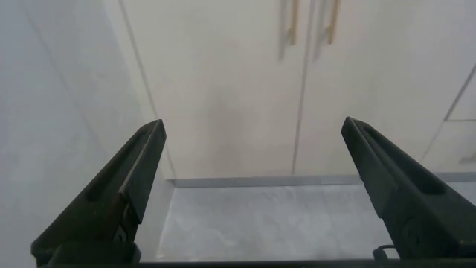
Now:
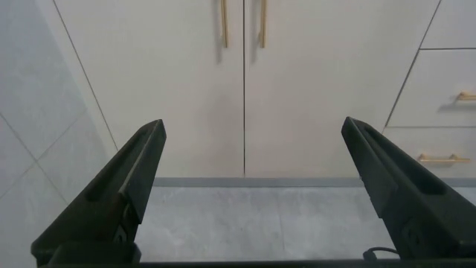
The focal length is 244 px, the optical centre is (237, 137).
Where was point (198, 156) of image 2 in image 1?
[246, 155]
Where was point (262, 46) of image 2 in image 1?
[329, 42]
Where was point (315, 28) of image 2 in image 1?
[383, 23]
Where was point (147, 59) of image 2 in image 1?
[208, 57]
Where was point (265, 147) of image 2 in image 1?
[315, 144]
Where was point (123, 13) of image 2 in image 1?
[190, 11]
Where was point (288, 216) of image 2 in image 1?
[336, 213]
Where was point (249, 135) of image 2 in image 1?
[301, 133]
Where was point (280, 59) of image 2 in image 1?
[344, 54]
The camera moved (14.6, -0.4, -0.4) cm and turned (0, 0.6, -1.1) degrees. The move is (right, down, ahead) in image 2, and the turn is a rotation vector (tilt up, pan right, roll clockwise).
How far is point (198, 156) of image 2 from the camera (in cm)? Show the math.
In image 1: (246, 155)
Lens distortion: small
Corrected for the turn = (246, 155) rotated by (0, -0.6, 1.1) degrees = (243, 155)
Disparity in x = 243 - 198 = 45 px
Pixels from centre = 243 - 237 = 6 px
Depth = (focal length · move right - pixels from centre · move ahead) / disparity = (244 · 14.6 - 6 · (-0.4)) / 45 = (3562.4 - (-2.4)) / 45 = 3564.8 / 45 = 79.2 cm
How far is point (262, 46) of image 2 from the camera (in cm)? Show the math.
In image 1: (329, 42)
Lens distortion: small
Corrected for the turn = (329, 42) rotated by (0, -0.6, 1.1) degrees = (328, 44)
Disparity in x = 328 - 262 = 66 px
Pixels from centre = 328 - 237 = 91 px
Depth = (focal length · move right - pixels from centre · move ahead) / disparity = (244 · 14.6 - 91 · (-0.4)) / 66 = (3562.4 - (-36.4)) / 66 = 3598.8 / 66 = 54.5 cm
